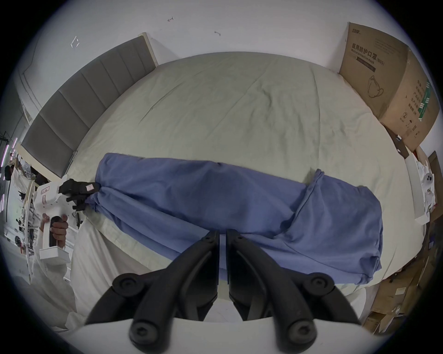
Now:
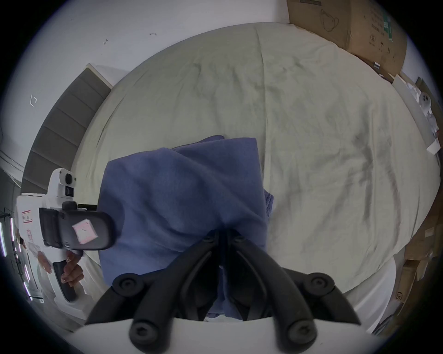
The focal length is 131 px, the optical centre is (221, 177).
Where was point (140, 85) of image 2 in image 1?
[200, 81]
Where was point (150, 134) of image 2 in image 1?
[221, 142]
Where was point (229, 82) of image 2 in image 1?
[295, 128]
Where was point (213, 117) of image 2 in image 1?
[282, 155]
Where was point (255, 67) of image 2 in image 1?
[314, 121]
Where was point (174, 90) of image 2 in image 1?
[246, 110]
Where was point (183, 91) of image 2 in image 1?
[255, 115]
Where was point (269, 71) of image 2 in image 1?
[323, 131]
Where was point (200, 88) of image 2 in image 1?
[271, 122]
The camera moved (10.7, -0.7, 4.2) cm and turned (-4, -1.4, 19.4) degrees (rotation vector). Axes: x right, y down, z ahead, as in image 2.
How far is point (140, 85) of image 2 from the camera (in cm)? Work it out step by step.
Same point in image 1: (200, 81)
Lens distortion: too large to triangulate
Estimated depth ~ 33.9 cm
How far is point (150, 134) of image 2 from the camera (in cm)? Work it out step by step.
Same point in image 1: (221, 142)
Lens distortion: too large to triangulate
Estimated depth ~ 20.4 cm
